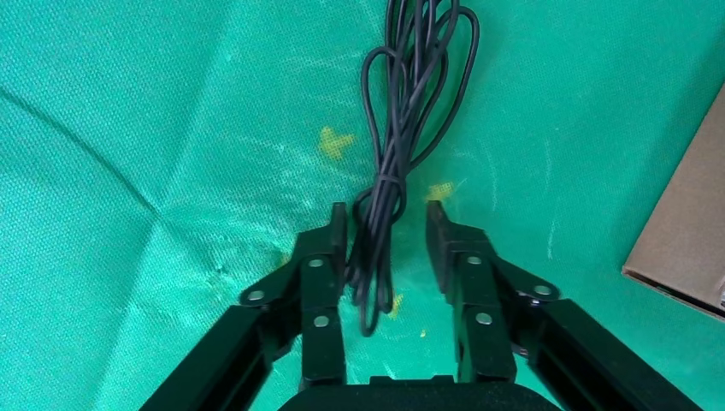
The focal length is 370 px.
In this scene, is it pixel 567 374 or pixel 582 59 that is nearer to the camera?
pixel 567 374

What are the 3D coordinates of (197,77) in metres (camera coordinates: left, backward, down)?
(0.065, -0.144, -0.051)

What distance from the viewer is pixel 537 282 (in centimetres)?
11.7

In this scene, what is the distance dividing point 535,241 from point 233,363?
0.16 meters

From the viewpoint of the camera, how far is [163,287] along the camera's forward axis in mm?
162

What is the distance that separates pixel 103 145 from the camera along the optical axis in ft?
0.47

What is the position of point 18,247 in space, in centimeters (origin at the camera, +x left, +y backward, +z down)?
(13.7, -14.6, 1.5)

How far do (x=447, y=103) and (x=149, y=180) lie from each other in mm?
130

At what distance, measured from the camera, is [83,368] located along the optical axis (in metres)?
0.16

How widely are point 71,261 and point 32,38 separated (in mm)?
84

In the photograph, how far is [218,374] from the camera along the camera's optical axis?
84 millimetres

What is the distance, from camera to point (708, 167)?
19.4 cm

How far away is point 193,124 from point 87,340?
4.16 inches

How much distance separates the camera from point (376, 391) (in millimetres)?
74

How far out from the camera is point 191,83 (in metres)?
0.14

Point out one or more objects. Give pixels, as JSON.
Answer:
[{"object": "cord", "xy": [396, 163]}]

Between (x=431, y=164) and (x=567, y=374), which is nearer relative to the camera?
(x=567, y=374)
